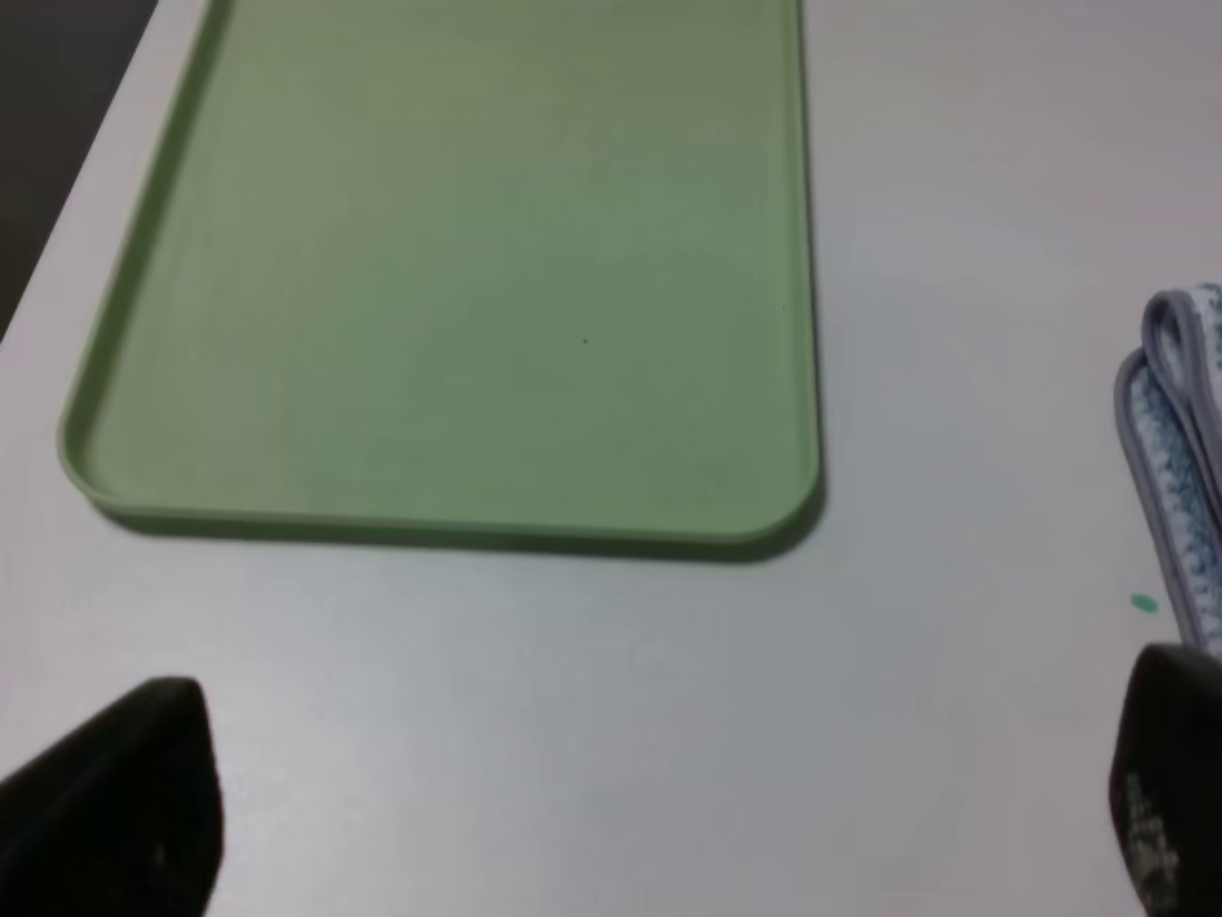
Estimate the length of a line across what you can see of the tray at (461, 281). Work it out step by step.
Real size ~ 26.8 cm
Edges: (115, 273), (808, 273)
Size in pixels = 808 - 115 = 693 px
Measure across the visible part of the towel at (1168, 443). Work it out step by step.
Real size ~ 10.7 cm
Edges: (1168, 291), (1168, 587)
Size in pixels = 587 - 291 = 296 px
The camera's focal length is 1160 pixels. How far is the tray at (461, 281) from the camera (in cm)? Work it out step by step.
Depth = focal length * real size / size in pixels = 1160 * 26.8 / 693 = 44.9 cm
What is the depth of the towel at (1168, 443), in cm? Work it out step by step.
Depth = focal length * real size / size in pixels = 1160 * 10.7 / 296 = 41.9 cm
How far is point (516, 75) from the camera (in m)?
0.520
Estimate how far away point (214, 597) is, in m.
0.389
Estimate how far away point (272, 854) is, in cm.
34.6
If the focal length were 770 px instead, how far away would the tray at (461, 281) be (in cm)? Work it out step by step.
Depth = focal length * real size / size in pixels = 770 * 26.8 / 693 = 29.8 cm
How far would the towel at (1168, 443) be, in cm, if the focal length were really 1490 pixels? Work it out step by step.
Depth = focal length * real size / size in pixels = 1490 * 10.7 / 296 = 53.9 cm
